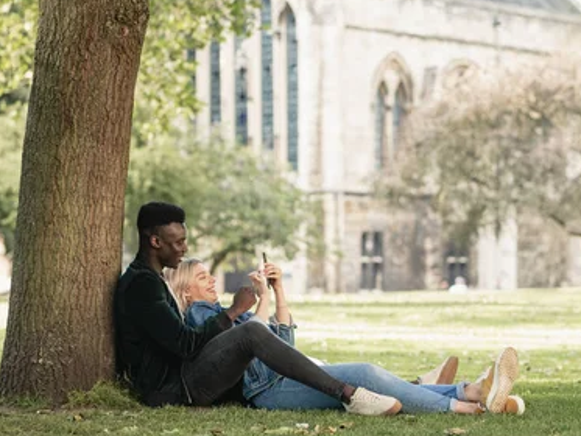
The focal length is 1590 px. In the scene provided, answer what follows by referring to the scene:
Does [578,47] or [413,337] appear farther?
[578,47]

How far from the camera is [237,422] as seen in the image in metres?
9.84

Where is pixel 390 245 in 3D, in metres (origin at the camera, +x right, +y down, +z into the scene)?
(3.92, 1.07, 62.51)

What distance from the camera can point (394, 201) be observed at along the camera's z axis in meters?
58.7

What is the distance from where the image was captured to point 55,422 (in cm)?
975

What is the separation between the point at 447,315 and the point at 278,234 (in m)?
21.5

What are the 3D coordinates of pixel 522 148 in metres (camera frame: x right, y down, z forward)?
(8.10, -2.42, 55.28)

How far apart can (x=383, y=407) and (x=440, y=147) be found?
46.2 metres

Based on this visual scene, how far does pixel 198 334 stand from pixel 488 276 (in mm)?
55720

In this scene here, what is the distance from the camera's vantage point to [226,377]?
10433mm

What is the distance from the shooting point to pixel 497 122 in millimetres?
55332

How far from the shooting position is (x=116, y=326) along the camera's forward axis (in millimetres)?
11100

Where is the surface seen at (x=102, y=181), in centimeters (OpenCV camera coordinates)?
(-131, -25, 1108)

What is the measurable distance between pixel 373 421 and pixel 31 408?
2.37 metres

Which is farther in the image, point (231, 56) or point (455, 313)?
point (231, 56)

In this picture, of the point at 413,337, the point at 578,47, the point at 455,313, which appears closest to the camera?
the point at 413,337

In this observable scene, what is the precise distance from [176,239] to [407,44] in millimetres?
53677

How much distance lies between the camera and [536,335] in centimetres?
2410

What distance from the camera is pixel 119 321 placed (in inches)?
433

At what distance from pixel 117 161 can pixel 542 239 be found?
56.7m

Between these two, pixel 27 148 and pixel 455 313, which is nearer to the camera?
pixel 27 148

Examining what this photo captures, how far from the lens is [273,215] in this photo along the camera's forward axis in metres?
52.4

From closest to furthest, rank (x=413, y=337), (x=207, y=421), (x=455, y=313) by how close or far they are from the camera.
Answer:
(x=207, y=421) → (x=413, y=337) → (x=455, y=313)
